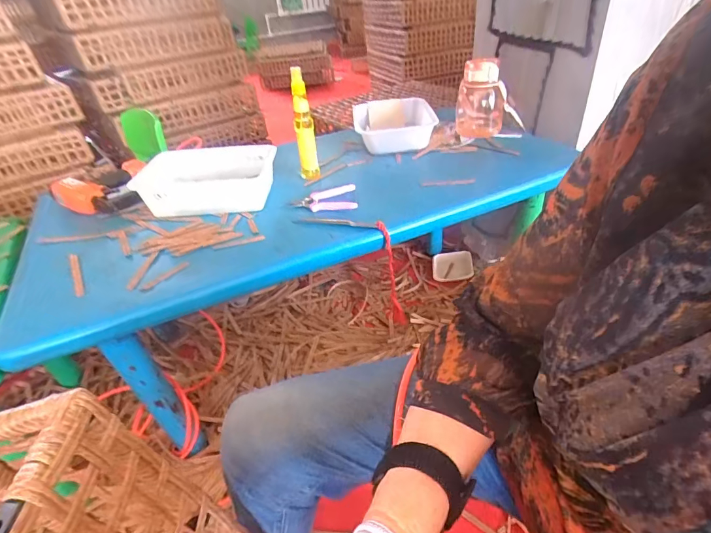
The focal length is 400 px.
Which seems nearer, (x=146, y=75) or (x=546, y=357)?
(x=546, y=357)

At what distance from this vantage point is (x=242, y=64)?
7.051 feet

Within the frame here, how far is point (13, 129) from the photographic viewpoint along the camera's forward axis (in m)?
1.658

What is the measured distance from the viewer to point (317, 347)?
3.920 ft

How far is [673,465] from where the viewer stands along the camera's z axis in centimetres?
18.6

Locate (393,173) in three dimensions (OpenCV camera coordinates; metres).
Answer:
(0.099, -0.235, 1.027)

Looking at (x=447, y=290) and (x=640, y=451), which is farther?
(x=447, y=290)

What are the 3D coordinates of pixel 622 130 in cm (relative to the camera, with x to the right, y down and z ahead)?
(13.2, -6.7, 19.4)

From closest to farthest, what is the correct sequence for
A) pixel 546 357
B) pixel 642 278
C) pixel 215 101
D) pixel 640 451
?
pixel 642 278 < pixel 640 451 < pixel 546 357 < pixel 215 101

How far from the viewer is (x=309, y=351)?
3.885ft

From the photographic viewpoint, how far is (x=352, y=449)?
0.438 meters

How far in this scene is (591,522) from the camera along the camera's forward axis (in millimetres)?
281

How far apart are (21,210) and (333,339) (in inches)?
59.65

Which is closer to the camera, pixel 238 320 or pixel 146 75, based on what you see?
pixel 238 320

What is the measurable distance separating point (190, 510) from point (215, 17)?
2.071 metres

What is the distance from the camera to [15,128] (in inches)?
65.39

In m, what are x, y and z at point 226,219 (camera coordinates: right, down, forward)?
(-0.265, -0.095, 0.856)

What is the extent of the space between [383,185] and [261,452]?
2.281 feet

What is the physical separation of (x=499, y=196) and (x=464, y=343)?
57.5cm

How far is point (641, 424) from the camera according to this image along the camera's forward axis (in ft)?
0.656

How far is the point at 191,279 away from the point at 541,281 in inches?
22.63

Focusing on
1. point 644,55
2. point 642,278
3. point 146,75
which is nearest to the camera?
point 642,278

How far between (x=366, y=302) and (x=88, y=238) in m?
0.792
